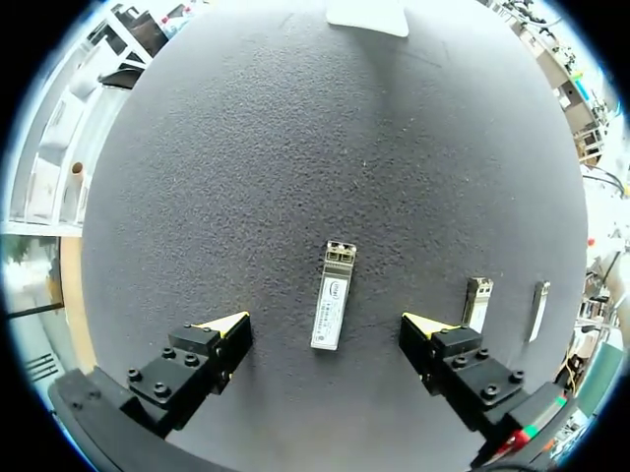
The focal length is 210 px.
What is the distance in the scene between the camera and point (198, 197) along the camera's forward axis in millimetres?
104

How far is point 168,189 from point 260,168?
66 mm

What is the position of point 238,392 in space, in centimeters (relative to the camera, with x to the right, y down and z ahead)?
(-5.5, 9.9, 9.8)

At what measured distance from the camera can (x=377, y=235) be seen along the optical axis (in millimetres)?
105

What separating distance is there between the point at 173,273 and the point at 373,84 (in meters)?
0.18

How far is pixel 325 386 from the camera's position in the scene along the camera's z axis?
3.94 inches

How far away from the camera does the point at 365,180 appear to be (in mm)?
106

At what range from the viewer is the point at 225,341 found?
7.3 centimetres

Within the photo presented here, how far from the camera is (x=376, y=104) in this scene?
10.8cm

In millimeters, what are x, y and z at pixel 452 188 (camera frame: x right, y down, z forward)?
(78, -32, 107)

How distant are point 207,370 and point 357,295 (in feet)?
0.26

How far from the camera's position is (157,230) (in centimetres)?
10.3

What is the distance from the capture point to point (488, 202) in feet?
0.35

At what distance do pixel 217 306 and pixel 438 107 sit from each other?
7.67 inches

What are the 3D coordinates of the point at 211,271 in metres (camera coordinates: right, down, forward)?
(-0.063, 0.018, 0.103)

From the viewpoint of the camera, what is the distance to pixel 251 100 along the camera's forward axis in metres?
0.11

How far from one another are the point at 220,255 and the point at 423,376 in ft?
0.38

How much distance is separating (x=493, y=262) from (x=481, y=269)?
14mm
